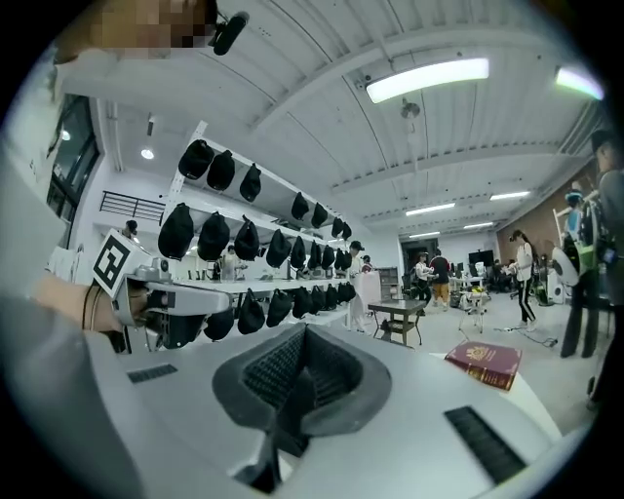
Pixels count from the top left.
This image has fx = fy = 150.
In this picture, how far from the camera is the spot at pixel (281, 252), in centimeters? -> Roughly 97.2 cm
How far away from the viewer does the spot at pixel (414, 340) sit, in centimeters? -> Roughly 177.9 cm
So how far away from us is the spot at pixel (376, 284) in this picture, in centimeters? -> Roughly 227.0 cm
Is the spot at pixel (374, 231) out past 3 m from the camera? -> Yes
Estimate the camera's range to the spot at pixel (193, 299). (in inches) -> Roughly 5.5 in
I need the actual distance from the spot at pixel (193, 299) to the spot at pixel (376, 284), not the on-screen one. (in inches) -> Roughly 98.8 in
